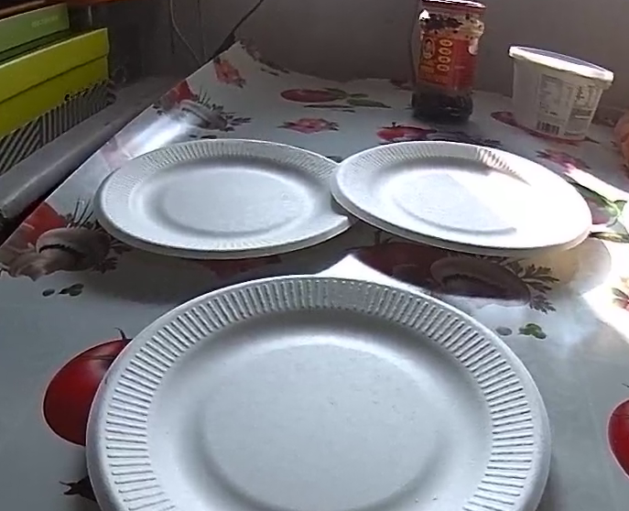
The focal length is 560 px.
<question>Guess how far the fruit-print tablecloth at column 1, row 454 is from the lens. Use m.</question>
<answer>0.196 meters</answer>
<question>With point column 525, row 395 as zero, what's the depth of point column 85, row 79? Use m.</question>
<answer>0.412 meters</answer>
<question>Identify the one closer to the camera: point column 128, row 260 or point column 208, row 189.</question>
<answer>point column 128, row 260</answer>
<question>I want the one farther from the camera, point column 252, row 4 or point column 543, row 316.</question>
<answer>point column 252, row 4</answer>
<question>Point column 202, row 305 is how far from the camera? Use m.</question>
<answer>0.261 meters</answer>
